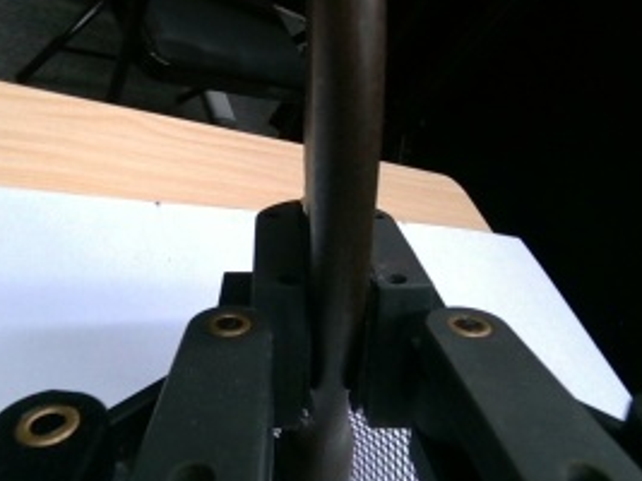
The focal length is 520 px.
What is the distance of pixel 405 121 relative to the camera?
4.379 feet

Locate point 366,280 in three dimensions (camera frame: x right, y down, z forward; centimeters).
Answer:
(0.7, 0.6, 8.2)

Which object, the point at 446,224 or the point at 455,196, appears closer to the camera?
the point at 446,224

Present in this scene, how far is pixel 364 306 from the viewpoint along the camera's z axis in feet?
0.271

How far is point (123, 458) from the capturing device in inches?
2.40

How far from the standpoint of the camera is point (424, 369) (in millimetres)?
76

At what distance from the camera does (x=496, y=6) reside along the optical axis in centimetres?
115.9

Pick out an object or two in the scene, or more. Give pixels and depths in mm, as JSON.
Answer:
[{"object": "comb", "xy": [342, 176], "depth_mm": 73}]

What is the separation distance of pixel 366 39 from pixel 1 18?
1.544 meters

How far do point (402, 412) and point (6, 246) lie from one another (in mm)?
191

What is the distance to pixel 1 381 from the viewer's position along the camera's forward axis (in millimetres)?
176

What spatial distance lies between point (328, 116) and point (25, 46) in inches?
57.78

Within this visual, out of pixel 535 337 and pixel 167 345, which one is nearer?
pixel 167 345

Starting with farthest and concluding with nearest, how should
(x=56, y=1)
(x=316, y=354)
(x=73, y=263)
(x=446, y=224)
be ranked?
(x=56, y=1)
(x=446, y=224)
(x=73, y=263)
(x=316, y=354)

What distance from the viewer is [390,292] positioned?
0.081 m

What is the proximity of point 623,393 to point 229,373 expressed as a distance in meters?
0.490

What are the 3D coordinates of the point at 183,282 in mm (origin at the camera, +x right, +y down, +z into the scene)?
(-68, 21, 253)

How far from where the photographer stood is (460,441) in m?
0.069
